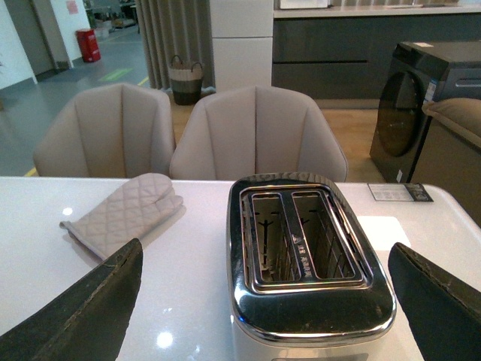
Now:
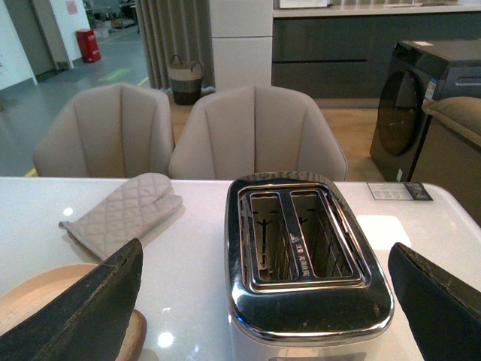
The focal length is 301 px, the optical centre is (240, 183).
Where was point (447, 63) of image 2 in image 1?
[447, 64]
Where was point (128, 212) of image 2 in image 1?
[128, 212]
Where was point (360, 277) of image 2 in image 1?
[362, 278]
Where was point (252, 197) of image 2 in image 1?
[253, 198]
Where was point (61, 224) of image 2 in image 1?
[62, 224]
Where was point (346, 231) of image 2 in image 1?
[347, 232]
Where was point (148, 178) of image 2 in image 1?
[149, 178]
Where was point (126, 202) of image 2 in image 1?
[127, 202]
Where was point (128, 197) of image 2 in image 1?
[128, 197]
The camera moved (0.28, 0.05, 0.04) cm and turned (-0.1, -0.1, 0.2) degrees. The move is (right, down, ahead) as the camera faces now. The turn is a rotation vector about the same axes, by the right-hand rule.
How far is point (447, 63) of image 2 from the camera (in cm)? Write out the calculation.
In image 1: (447, 64)
Lens distortion: small
Without the rotation = (447, 64) rotated by (0.1, 0.1, -0.2) degrees = (448, 63)
Parallax in x = 448 − 447 = 1 px, too small to triangulate
Depth by eye ≈ 148.1 cm
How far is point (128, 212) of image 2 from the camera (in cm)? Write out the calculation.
In image 1: (128, 212)
Lens distortion: small
Without the rotation = (128, 212) rotated by (0.1, 0.1, -0.2) degrees = (129, 212)
Parallax in x = 129 − 128 = 1 px, too small to triangulate
Depth by eye ≈ 63.6 cm
